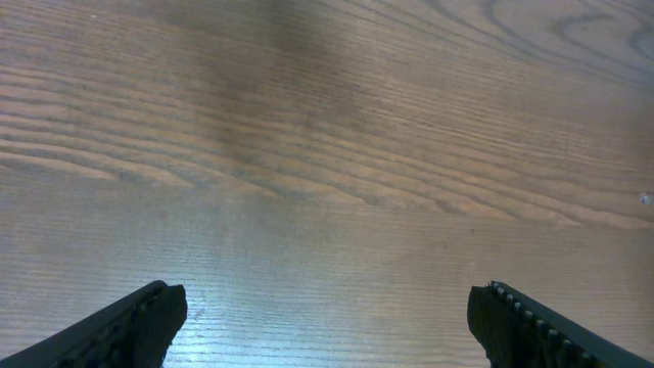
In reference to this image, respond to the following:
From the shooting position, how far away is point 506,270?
1.221ft

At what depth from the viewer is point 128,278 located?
0.896 ft

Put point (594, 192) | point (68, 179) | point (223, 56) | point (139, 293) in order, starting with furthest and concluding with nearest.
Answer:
point (594, 192) → point (223, 56) → point (68, 179) → point (139, 293)

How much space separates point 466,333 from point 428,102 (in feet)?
0.827

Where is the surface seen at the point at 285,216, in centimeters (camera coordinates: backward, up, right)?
(-31.1, -3.0, -4.1)

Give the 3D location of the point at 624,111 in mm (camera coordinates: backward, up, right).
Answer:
(-440, 97, 396)

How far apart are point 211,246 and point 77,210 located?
0.109 m

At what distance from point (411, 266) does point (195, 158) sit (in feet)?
0.767

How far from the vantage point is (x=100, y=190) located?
10.70 inches

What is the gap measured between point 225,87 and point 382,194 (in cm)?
18.3

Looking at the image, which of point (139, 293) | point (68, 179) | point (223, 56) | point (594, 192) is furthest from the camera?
point (594, 192)

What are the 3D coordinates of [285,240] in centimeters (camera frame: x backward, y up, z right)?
(-30.9, -5.2, -4.1)

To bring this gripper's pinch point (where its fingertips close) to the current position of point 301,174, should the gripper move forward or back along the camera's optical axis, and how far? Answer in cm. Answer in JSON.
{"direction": "forward", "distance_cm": 22.3}

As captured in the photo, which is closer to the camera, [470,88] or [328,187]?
[328,187]

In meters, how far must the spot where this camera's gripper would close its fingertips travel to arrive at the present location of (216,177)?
0.229

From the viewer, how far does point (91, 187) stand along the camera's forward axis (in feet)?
0.887

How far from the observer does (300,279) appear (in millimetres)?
311

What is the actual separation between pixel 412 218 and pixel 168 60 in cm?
27.6

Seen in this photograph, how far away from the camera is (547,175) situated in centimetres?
39.7

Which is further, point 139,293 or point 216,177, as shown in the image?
point 216,177

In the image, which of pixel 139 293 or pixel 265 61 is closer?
pixel 139 293

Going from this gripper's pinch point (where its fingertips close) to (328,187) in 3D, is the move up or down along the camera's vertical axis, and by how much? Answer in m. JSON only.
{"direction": "up", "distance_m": 0.031}

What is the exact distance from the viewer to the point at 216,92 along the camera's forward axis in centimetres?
30.2

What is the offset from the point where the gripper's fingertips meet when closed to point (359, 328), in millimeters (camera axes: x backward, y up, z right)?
(-227, -107, 30)

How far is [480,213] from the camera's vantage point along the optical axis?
14.49 inches

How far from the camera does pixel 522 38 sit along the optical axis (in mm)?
403

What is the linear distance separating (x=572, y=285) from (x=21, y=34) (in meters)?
0.607
